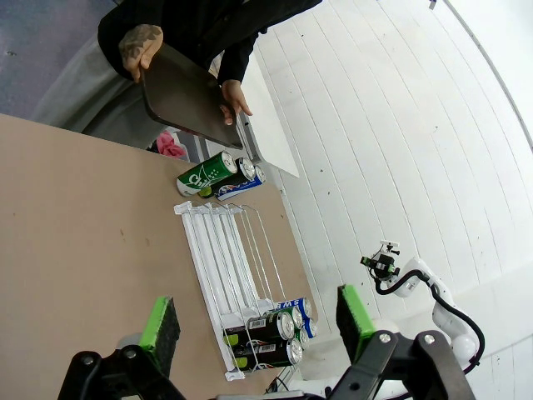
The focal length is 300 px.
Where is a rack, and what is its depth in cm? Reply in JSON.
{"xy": [221, 232], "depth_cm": 71.5}
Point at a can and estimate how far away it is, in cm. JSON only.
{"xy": [221, 166], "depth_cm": 58.1}
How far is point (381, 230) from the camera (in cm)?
197.1
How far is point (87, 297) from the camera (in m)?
0.347
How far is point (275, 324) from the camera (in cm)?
52.5
